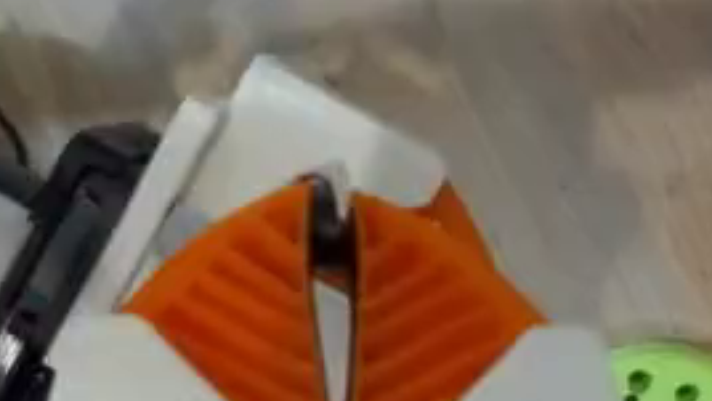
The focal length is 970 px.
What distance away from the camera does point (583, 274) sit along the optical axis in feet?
1.321

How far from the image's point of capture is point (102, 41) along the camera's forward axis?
40.7 centimetres

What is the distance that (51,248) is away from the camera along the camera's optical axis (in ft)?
0.739

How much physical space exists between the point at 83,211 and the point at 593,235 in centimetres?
23.6

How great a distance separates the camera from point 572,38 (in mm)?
387

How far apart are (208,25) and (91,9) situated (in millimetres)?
51

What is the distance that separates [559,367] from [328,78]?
0.282 meters

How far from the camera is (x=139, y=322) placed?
0.135 m

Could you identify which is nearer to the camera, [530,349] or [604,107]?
[530,349]

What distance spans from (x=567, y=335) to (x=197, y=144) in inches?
4.16

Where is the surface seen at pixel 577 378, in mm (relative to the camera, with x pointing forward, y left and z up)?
(128, -29, -23)

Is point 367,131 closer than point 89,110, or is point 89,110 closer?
point 367,131

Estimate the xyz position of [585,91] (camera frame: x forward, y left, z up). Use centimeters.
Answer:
(39.0, -9.1, 4.3)

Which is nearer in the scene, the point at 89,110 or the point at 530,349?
the point at 530,349

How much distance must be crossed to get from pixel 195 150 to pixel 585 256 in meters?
0.230

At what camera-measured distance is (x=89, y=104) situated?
41.2cm

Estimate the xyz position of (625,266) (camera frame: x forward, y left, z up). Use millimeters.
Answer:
(400, -109, -27)

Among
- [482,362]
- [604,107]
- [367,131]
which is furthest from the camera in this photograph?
[604,107]

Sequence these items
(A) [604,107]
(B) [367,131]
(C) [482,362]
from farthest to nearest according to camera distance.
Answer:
(A) [604,107] > (B) [367,131] > (C) [482,362]

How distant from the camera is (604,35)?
0.385m

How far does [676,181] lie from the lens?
39.2 cm

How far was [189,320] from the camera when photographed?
140 millimetres
